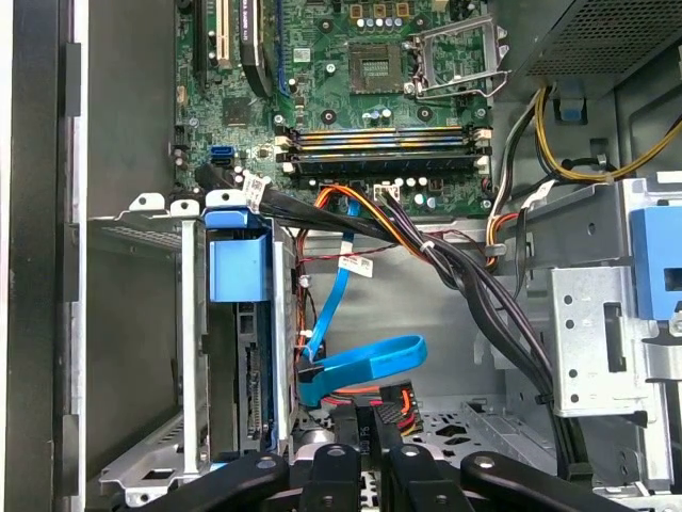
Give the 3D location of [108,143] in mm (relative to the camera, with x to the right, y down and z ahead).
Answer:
(-117, -60, 212)

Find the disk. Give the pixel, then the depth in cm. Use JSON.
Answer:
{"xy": [261, 368], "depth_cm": 18.5}

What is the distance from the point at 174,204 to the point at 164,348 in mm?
158

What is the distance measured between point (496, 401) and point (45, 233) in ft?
1.02

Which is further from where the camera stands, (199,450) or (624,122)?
(624,122)

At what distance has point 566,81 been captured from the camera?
1.017 ft

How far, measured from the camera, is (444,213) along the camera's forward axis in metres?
0.32

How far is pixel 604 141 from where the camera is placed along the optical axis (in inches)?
13.21

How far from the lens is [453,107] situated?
0.33m

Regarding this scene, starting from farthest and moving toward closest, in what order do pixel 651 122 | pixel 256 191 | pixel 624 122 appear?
pixel 624 122 → pixel 651 122 → pixel 256 191

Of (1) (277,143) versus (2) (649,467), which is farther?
(1) (277,143)

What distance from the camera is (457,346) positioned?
33.3 cm

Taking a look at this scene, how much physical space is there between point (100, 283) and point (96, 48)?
11.6 centimetres

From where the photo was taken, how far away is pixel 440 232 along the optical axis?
32.3 centimetres

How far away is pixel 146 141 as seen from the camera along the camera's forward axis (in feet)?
0.88

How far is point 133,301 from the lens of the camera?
0.26 meters

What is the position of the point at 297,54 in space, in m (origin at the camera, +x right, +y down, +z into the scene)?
(-0.033, -0.164, 0.332)

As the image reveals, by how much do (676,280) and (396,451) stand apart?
0.14 meters
